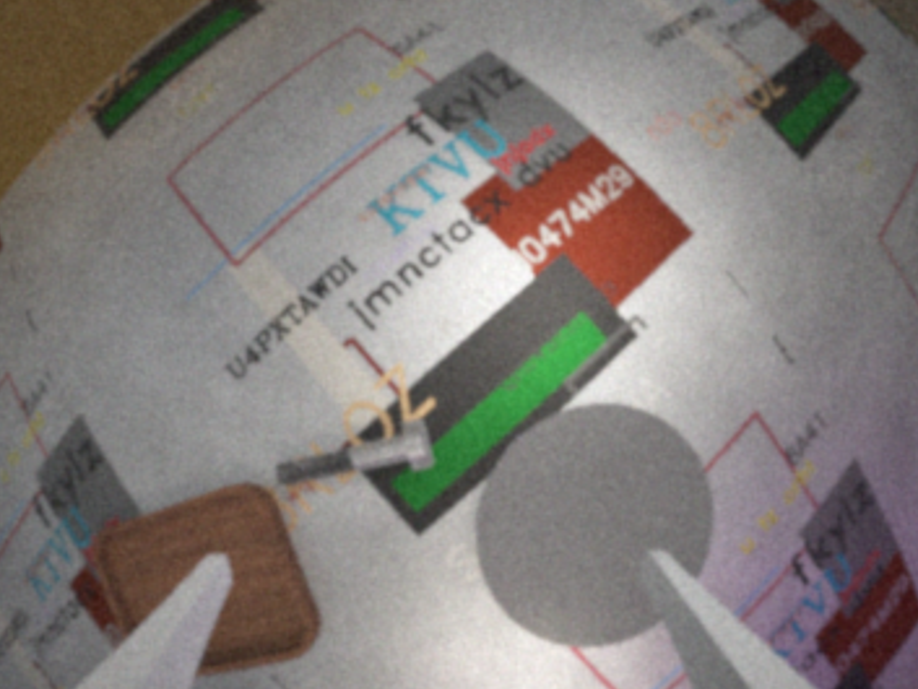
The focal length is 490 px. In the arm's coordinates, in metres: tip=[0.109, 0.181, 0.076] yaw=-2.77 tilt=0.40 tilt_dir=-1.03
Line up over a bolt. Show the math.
Bolt: at (362, 456)
Spot straight below the gripper: (447, 517)
Gap right in the picture ≈ -0.031 m
Gap up in the picture ≈ 0.025 m
Picture right, in the arm's axes = (cos(yaw), sin(yaw)) = (cos(-2.77), sin(-2.77)) = (-0.932, -0.363)
Picture up, in the arm's axes = (-sin(yaw), cos(yaw)) = (0.363, -0.932)
Move = gap right × picture right + gap up × picture up = -0.031 × (-0.932, -0.363) + 0.025 × (0.363, -0.932) = (0.038, -0.012) m
Goal = tip + move = (0.109, 0.181) + (0.038, -0.012) = (0.147, 0.169) m
Length of the move = √(0.038² + (-0.012)²) = 0.040 m
Lined up already (within 0.02 m)? 0.040 ≥ 0.02, so no
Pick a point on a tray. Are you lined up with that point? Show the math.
Tray: at (256, 591)
Spot straight below the gripper: (447, 517)
Gap right in the picture ≈ -0.083 m
Gap up in the picture ≈ -0.035 m
Picture right, in the arm's axes = (cos(yaw), sin(yaw)) = (cos(-2.77), sin(-2.77)) = (-0.932, -0.363)
Picture up, in the arm's axes = (-sin(yaw), cos(yaw)) = (0.363, -0.932)
Move = gap right × picture right + gap up × picture up = -0.083 × (-0.932, -0.363) + (-0.035) × (0.363, -0.932) = (0.065, 0.063) m
Goal = tip + move = (0.109, 0.181) + (0.065, 0.063) = (0.174, 0.244) m
Length of the move = √(0.065² + 0.063²) = 0.091 m
Lined up (within 0.02 m)? 0.091 ≥ 0.02, so no
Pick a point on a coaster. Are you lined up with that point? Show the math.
Coaster: at (591, 521)
Spot straight below the gripper: (447, 517)
Gap right in the picture ≈ 0.058 m
Gap up in the picture ≈ -0.002 m
Picture right, in the arm's axes = (cos(yaw), sin(yaw)) = (cos(-2.77), sin(-2.77)) = (-0.932, -0.363)
Picture up, in the arm's axes = (-sin(yaw), cos(yaw)) = (0.363, -0.932)
Move = gap right × picture right + gap up × picture up = 0.058 × (-0.932, -0.363) + (-0.002) × (0.363, -0.932) = (-0.055, -0.019) m
Goal = tip + move = (0.109, 0.181) + (-0.055, -0.019) = (0.054, 0.162) m
Length of the move = √((-0.055)² + (-0.019)²) = 0.058 m
Lined up (within 0.02 m)? 0.058 ≥ 0.02, so no
